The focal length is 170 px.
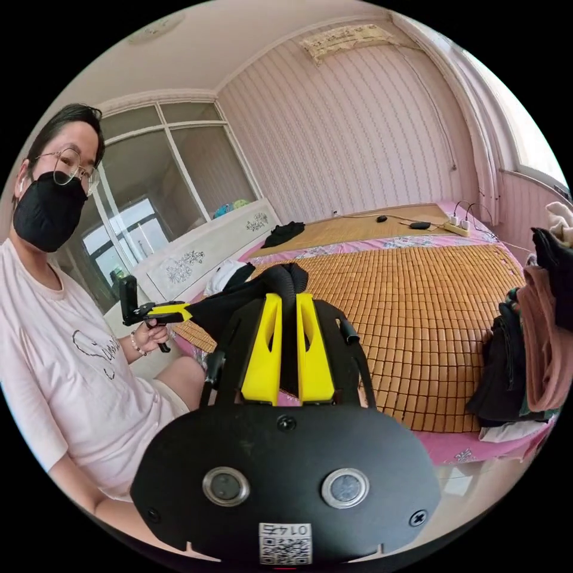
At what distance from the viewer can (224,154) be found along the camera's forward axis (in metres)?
1.56

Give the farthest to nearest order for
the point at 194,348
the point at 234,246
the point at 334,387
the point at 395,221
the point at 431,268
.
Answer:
the point at 234,246 > the point at 395,221 > the point at 194,348 > the point at 431,268 > the point at 334,387

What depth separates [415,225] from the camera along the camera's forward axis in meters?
0.86

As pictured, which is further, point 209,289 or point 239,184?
point 239,184

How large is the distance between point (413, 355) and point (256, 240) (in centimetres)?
181.2

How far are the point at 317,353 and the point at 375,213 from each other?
170.3cm

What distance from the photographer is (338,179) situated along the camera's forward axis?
1.47 metres

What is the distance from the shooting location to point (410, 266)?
61.3cm

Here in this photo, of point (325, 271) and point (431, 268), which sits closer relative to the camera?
point (431, 268)

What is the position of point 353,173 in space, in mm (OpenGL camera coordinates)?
(678, 1183, -1364)

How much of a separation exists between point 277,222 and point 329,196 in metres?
0.76

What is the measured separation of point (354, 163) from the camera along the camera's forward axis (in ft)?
4.23

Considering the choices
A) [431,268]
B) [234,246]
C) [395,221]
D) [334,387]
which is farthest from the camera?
[234,246]

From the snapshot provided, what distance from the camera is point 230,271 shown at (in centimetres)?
101.6

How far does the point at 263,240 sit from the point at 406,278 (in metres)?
1.63

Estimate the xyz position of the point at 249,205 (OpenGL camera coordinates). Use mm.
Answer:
(-434, 1007, -1789)

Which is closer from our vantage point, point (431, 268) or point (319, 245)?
point (431, 268)

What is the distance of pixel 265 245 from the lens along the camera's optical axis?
173.0 centimetres

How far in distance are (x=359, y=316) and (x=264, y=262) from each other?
1.00 meters

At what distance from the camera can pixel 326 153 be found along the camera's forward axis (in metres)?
1.33

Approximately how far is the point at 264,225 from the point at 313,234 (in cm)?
74.7

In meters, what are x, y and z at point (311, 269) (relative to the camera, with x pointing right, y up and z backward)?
(0.146, 0.128, -0.948)

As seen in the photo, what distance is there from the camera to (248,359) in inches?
2.78
